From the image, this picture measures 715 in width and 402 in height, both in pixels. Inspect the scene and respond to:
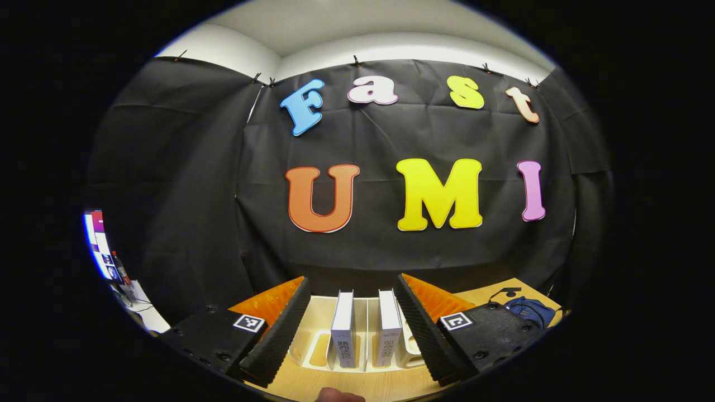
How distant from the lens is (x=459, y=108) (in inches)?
21.18

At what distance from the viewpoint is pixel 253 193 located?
2.015ft

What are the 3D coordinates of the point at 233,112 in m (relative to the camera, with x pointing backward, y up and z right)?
(-0.586, 0.494, -0.594)

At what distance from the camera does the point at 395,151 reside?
0.572m

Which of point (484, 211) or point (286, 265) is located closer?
point (484, 211)

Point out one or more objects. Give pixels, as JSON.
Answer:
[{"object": "bookshelf", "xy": [363, 329]}]

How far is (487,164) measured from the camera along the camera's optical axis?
0.490m

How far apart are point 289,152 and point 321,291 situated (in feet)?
2.144

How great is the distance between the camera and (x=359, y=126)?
1.992ft

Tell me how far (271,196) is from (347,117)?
45.5 cm

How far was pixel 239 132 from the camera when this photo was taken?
62.4 cm

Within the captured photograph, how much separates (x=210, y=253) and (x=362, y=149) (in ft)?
2.423

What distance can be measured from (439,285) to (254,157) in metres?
0.937

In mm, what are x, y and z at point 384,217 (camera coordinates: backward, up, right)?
(-572, -55, 88)

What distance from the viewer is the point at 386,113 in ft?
1.938

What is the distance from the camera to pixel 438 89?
56.8cm
